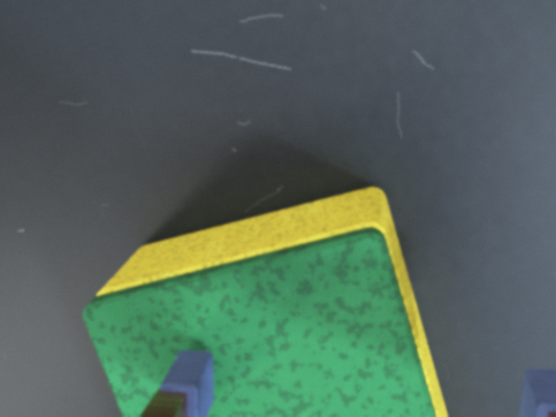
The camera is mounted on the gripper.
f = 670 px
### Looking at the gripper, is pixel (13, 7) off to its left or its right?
left

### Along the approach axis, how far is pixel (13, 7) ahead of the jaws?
0.041 meters

